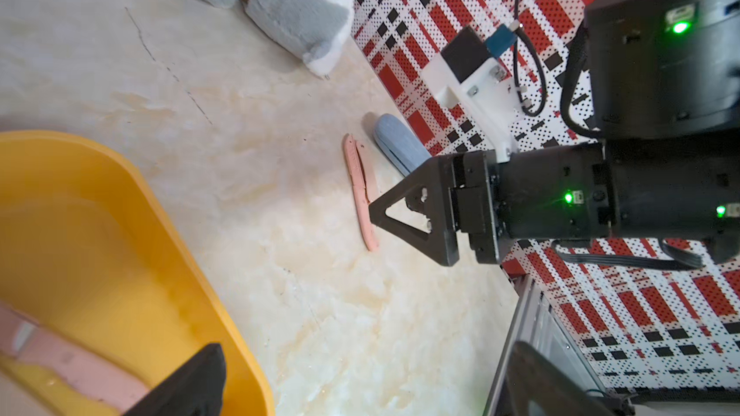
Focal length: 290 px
**What is the pink knife near 82,366's position relative to the fingertips, in the tool frame?**
18.1 cm to the left; 9.1 cm down; 5.9 cm forward

**What's the straight-line gap from fingertip to the yellow oval plastic tray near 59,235?**
24.4 cm

